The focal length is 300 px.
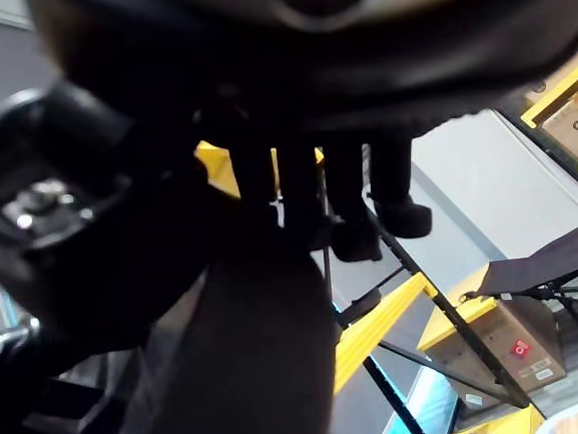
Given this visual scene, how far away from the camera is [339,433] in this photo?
137.8 centimetres

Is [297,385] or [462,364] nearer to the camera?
[297,385]

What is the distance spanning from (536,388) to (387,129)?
193.7 cm

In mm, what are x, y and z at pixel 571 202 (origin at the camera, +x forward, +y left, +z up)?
(2024, -1890, 93)

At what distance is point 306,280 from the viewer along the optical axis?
0.07 metres

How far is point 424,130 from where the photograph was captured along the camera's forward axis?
3.14 inches

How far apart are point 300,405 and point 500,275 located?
6.561ft

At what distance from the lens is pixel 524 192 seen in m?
2.17

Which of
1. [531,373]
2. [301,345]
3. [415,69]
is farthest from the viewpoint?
[531,373]

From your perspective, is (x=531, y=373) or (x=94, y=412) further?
(x=531, y=373)

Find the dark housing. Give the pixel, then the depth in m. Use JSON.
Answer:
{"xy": [250, 370], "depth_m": 0.061}

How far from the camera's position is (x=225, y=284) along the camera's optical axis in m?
0.06

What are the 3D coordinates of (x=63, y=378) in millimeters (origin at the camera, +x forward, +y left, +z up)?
(68, 51, -37)

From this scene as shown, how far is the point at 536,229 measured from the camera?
2.17 meters

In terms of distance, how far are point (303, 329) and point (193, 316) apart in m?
0.02

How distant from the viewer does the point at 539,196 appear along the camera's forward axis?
212.3 cm

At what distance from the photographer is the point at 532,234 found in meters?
2.20
